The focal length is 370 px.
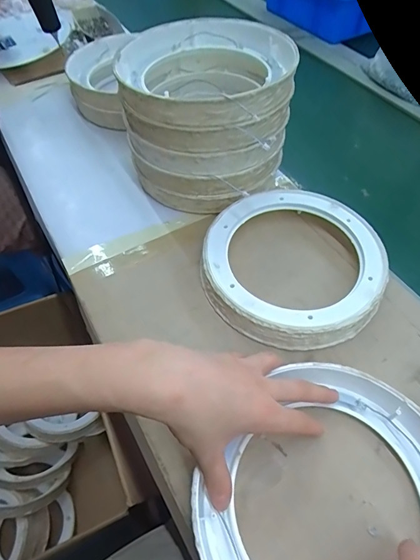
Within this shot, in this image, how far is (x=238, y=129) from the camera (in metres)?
0.405

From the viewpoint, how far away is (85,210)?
54.4cm

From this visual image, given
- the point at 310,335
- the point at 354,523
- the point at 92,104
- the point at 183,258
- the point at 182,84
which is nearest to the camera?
the point at 354,523

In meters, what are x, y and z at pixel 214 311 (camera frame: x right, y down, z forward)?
(0.005, 0.036, 0.417)

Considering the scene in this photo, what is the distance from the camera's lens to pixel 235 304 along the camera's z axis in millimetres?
385

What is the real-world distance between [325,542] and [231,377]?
0.156m

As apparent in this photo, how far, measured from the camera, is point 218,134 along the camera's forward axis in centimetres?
40.5

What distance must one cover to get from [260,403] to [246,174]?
0.291m

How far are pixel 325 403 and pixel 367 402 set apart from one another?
0.130ft

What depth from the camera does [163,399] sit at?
9.39 inches

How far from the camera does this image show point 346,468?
1.067ft

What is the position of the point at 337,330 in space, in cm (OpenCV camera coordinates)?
(12.8, 5.1, 37.3)

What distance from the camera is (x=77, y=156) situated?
23.78 inches

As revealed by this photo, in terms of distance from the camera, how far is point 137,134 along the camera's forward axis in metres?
0.449

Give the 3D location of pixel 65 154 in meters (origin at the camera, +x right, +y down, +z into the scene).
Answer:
(-0.235, -0.205, 0.604)

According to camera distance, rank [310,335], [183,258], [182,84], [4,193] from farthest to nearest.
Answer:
[4,193] → [182,84] → [183,258] → [310,335]

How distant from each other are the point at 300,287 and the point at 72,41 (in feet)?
2.405

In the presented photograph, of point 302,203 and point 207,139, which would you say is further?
point 302,203

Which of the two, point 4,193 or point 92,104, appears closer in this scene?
point 92,104

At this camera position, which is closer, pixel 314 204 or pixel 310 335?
pixel 310 335

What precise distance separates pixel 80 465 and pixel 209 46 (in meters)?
1.020

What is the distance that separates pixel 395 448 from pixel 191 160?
1.184 feet

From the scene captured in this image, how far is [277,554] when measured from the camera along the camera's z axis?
28.8cm
